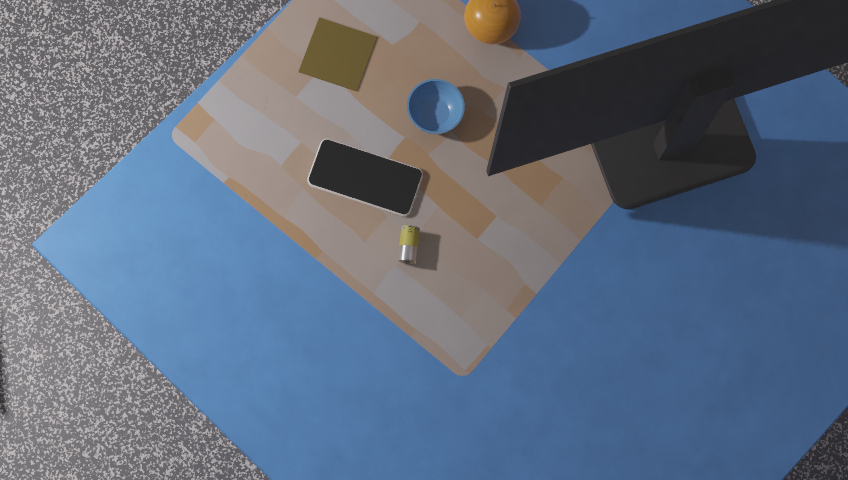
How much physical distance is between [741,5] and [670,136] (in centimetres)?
29.6

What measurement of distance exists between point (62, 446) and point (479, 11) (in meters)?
1.161

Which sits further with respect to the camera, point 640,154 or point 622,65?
point 640,154

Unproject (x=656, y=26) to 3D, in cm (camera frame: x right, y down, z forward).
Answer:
(34.1, -31.3, 241.1)

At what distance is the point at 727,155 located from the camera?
2355 mm

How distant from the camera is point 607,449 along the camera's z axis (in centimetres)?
225.4

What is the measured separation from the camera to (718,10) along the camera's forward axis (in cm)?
242.1

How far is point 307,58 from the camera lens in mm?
2377

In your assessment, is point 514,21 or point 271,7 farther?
point 271,7

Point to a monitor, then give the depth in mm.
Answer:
(673, 93), 2138 mm

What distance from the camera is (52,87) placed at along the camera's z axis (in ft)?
10.137

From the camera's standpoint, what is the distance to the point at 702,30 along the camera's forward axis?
1.917 metres

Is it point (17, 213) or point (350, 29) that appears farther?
point (17, 213)

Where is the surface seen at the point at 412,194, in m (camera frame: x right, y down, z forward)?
(-0.016, -0.064, 2.326)

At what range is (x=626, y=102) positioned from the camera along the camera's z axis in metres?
2.104

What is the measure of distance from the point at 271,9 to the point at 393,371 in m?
1.100

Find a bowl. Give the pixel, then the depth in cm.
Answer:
(435,106), 236.4 cm

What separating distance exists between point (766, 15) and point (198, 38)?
1448 mm

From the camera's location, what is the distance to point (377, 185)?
2.327 meters
